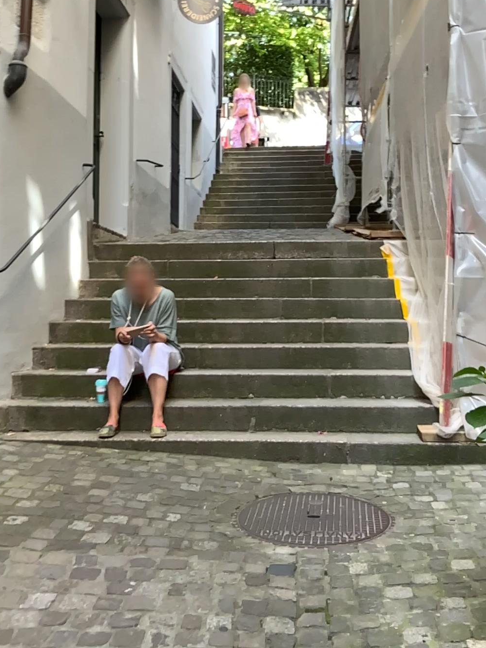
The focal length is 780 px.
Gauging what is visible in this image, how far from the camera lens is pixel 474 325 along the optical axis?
4.45m

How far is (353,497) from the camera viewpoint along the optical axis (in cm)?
377

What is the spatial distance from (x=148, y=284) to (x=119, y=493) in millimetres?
1460

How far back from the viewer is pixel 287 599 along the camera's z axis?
272 centimetres

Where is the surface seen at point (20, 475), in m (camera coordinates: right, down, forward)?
(-1.07, 0.72, 3.89)

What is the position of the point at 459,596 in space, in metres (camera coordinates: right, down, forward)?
(0.72, 0.91, 2.64)

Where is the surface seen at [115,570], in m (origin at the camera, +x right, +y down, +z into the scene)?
(-0.46, 0.89, 2.93)

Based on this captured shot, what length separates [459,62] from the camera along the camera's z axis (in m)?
4.54

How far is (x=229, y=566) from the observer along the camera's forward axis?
299cm

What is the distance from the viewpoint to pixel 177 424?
195 inches

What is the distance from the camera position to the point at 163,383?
16.1 ft

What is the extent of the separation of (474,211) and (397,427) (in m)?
1.42

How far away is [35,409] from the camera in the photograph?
200 inches

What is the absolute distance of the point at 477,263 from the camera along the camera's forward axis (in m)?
4.43
